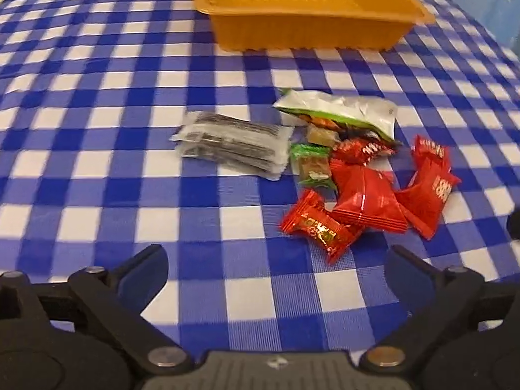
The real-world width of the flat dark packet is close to 36 mm.
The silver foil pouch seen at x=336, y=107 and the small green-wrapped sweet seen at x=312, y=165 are 64 mm apart.
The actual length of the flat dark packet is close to 86 mm.
